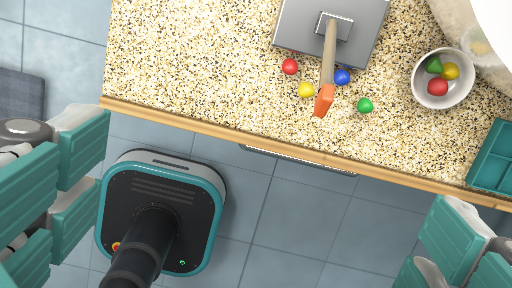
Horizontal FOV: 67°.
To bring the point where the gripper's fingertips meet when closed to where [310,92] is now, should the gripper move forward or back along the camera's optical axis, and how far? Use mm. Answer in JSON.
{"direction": "forward", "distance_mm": 407}

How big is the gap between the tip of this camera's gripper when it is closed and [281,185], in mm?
1501

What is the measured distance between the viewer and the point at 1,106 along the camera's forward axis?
4.976 feet

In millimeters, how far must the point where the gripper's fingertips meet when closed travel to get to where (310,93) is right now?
426

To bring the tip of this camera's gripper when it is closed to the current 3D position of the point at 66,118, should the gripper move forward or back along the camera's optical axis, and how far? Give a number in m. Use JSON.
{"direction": "back", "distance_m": 0.030}

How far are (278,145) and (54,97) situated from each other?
4.117 feet

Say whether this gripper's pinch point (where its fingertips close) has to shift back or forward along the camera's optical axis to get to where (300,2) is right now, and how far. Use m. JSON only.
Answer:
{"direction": "forward", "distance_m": 0.365}

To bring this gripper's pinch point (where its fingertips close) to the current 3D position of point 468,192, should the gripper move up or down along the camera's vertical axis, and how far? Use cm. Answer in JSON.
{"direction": "down", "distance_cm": 5.4}

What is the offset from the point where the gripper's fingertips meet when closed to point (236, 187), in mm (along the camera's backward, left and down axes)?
(-1501, 85, 160)

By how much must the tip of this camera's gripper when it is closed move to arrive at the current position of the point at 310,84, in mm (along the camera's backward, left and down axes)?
(-412, -76, -110)

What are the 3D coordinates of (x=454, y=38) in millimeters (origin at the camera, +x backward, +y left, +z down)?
(-508, -259, -138)

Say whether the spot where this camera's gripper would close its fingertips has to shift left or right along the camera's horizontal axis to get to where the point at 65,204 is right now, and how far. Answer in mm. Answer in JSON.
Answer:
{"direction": "left", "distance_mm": 63}

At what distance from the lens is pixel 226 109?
0.592 metres

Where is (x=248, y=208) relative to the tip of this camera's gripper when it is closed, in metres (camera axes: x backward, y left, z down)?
(-1.535, 0.035, 0.255)

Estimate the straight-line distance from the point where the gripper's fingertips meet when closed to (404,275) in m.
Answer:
0.062

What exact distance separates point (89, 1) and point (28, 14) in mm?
238

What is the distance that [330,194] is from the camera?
5.398ft

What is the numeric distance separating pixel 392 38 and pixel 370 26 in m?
0.047

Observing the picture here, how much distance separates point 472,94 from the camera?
0.571 metres

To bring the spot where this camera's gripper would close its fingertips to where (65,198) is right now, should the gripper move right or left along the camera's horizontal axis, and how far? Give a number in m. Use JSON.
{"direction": "left", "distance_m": 0.065}
